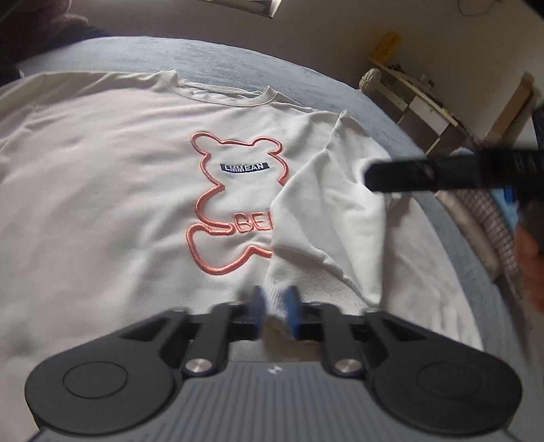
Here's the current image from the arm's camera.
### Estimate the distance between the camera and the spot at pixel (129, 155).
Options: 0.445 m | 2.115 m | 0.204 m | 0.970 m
0.204 m

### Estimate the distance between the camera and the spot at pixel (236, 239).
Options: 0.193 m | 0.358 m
0.193 m

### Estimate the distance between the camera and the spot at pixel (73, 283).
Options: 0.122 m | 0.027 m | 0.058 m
0.122 m

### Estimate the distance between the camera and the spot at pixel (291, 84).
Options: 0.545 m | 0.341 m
0.545 m

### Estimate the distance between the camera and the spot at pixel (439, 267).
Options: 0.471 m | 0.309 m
0.309 m

